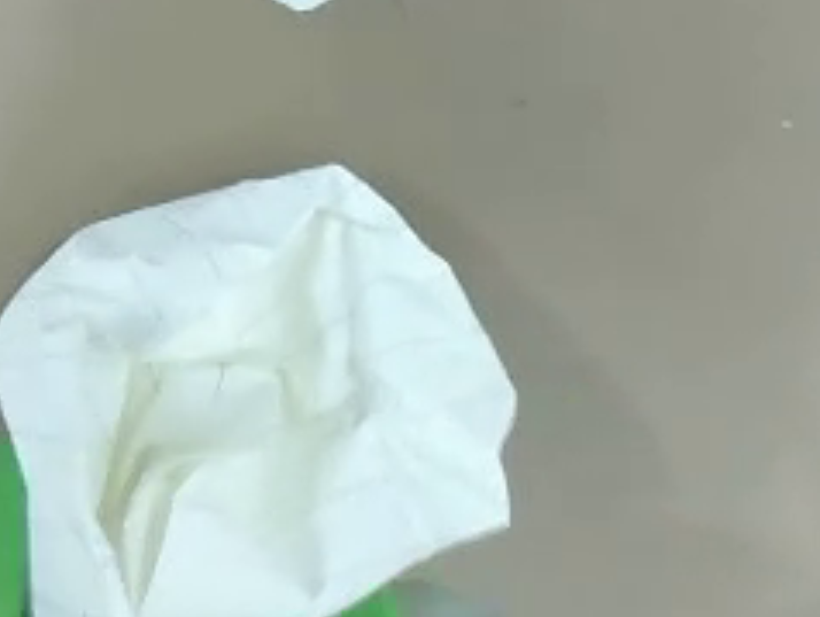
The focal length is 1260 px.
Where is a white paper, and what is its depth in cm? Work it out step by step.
Pixel: (260, 401)
Edges: (31, 546), (504, 496)
Size in pixels = sqrt((504 - 31)^2 + (546 - 496)^2) = 476 px
Actual size ≈ 4.6 cm
Distance = focal length * actual size / size in pixels = 1260 * 4.6 / 476 = 12.2 cm
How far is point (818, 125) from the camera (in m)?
0.135
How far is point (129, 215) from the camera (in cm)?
13.9
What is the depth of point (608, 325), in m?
0.149
